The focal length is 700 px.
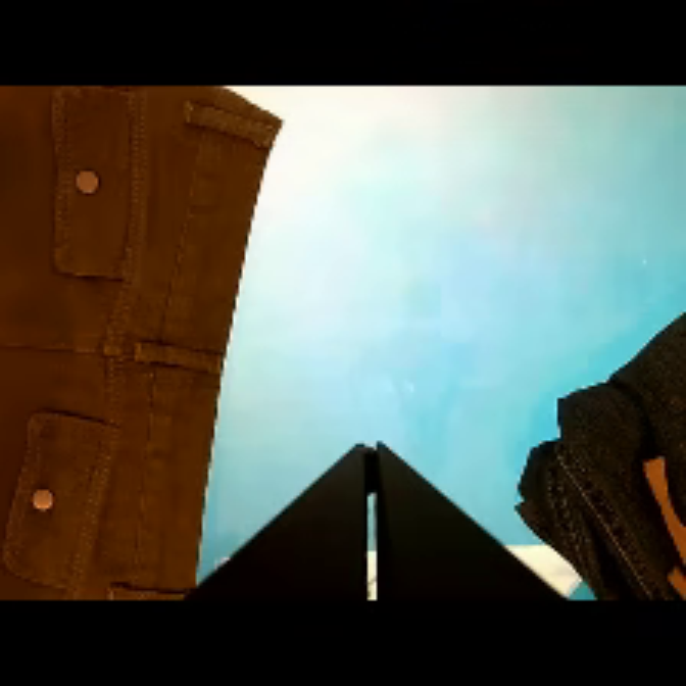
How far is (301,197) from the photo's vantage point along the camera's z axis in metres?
0.48

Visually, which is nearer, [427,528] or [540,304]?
[427,528]

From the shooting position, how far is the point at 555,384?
48.5cm

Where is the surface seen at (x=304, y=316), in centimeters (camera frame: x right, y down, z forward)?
(0.5, -4.4, 48.6)

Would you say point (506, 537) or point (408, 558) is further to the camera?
point (506, 537)

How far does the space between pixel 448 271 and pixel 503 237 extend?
0.04m

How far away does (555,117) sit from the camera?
467mm

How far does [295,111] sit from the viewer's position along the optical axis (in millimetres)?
470

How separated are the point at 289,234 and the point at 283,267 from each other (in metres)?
0.02

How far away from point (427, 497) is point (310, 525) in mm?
26

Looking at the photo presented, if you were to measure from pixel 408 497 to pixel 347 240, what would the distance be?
366 mm

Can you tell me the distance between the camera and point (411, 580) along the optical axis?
113 millimetres

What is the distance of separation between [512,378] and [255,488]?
0.20 metres

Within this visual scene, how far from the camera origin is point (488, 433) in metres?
0.49

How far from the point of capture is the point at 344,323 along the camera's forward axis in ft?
1.59

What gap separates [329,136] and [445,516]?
394mm

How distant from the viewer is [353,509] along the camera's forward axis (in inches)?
5.10

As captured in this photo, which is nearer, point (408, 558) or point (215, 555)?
point (408, 558)

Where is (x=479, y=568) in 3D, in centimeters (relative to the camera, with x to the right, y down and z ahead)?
(2.7, 2.8, 10.5)

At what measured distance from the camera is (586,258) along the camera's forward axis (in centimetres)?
47.6

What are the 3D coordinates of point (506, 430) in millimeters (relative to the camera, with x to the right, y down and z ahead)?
(145, 34, 489)
